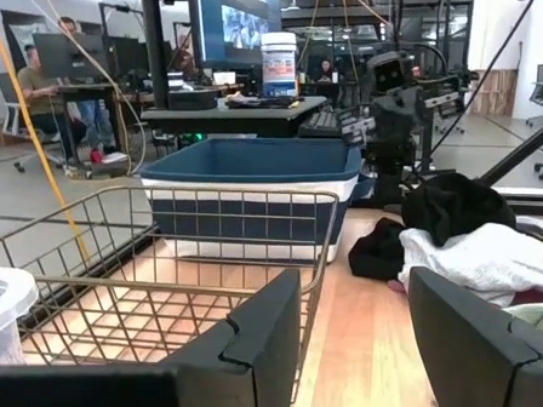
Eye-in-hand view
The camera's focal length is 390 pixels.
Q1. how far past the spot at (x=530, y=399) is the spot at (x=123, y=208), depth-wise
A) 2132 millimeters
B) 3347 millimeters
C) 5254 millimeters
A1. B

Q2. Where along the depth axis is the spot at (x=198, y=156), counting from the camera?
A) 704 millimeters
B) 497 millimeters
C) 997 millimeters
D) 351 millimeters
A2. A

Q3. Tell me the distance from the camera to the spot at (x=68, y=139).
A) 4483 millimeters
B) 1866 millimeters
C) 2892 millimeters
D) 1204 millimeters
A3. A

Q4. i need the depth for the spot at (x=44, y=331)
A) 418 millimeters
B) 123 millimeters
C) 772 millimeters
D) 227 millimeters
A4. A

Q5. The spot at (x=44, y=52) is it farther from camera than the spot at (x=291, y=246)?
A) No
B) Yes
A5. B

